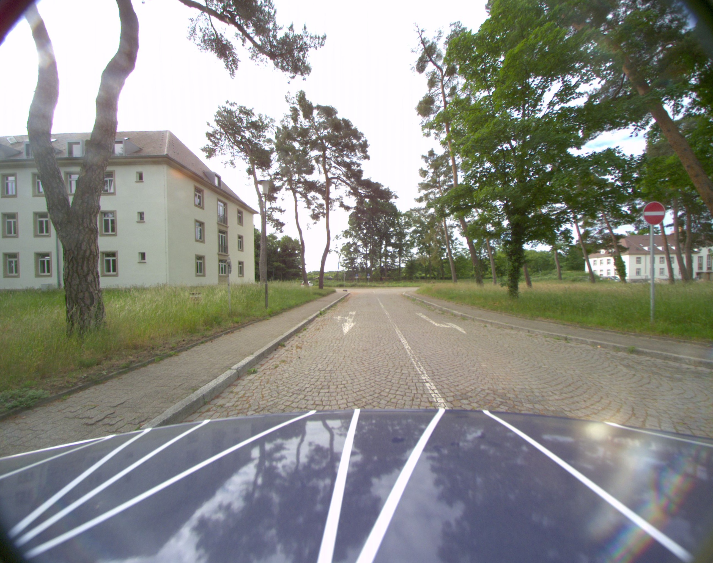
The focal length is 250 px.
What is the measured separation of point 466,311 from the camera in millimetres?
12061

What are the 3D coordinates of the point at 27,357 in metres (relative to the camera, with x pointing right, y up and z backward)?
(-5.31, -1.18, -4.02)

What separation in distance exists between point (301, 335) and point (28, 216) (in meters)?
31.5

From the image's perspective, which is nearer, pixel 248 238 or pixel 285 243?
pixel 248 238

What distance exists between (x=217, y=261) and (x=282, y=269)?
170ft

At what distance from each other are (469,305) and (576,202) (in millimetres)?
6555

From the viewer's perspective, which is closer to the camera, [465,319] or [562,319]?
[562,319]

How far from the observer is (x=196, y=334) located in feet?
21.1

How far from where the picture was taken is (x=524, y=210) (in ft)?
34.4

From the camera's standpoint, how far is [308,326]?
9.18 metres

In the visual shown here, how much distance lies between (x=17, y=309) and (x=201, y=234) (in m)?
16.9

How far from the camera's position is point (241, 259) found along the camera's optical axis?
3398cm

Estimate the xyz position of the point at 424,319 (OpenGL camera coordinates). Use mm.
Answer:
(2749, -1457, -10324)

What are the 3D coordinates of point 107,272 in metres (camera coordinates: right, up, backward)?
(-22.19, 1.03, -22.16)

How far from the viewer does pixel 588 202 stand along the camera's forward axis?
9.71 meters

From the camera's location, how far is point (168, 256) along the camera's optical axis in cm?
2156

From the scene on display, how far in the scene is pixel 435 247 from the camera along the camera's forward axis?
3986 centimetres

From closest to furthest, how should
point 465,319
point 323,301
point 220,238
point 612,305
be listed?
point 612,305, point 465,319, point 323,301, point 220,238

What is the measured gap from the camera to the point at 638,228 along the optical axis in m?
39.9

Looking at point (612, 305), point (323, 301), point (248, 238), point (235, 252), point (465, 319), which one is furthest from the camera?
point (248, 238)

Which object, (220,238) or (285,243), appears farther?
(285,243)

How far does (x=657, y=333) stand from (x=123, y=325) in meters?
12.4

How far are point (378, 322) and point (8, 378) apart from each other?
823cm
